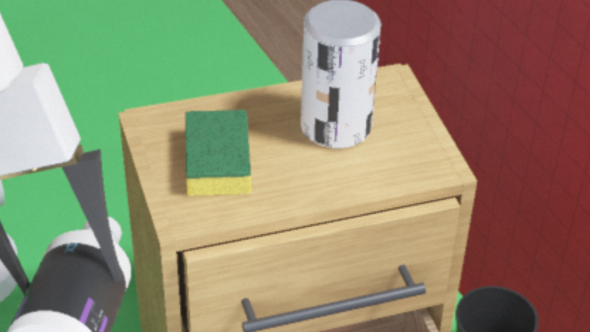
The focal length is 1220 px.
In this photo, of the cup at pixel column 492, row 327 and the can at pixel column 339, row 73, the more distant one is the cup.
Of the bottle at pixel column 64, row 317 and the surface at column 170, row 144, the one in front from the camera's view is the bottle at pixel column 64, row 317.
Between the sponge at pixel column 217, row 152 and the surface at column 573, row 119, the one lying at greater depth is the surface at column 573, row 119.
The distance from the cup at pixel column 492, row 327 to the sponge at pixel column 217, row 152 is 41.8 cm.
The estimated depth of the surface at column 311, row 203 from the camera is 106.1 cm.
Of the surface at column 315, row 321 and the surface at column 243, row 73, the one with the larger depth is the surface at column 243, row 73.
The Euclidean distance from the can at pixel column 339, row 73 to the bottle at pixel column 64, row 317 measures 34.3 cm.
The scene depth at the surface at column 294, row 239 is 104.9 cm.
